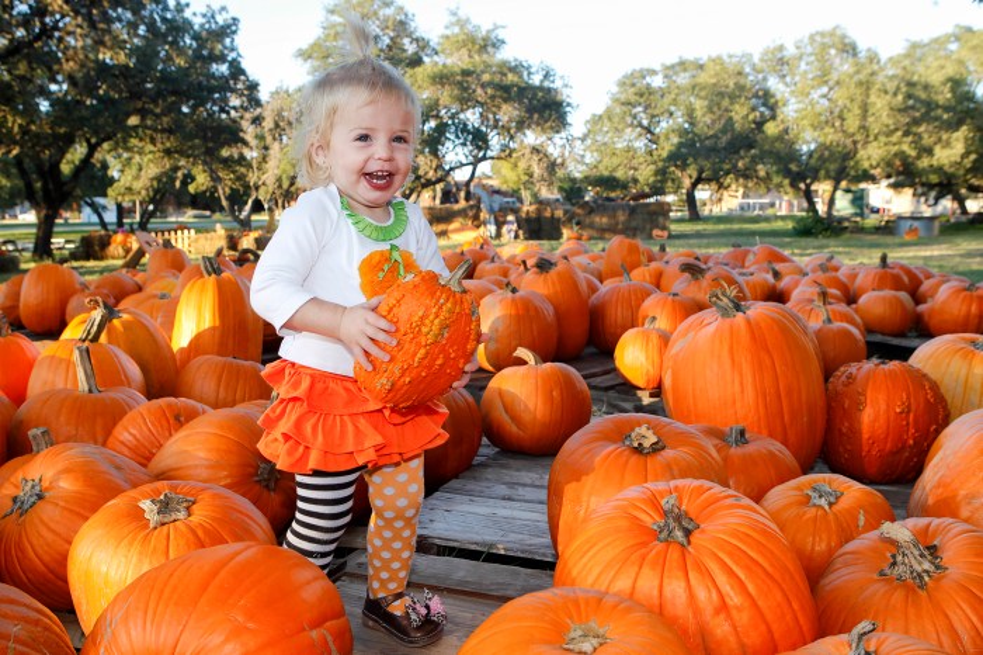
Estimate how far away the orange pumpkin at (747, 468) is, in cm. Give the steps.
Opposite edges: (710, 425), (758, 502)
Real span ≈ 31.8 cm
Apparent span = √((758 − 710)² + (502 − 425)²) = 91 px
Focal length ≈ 770 px
Distance from the camera = focal length × real span ÷ apparent span = 770 × 31.8 ÷ 91 = 269.1 cm
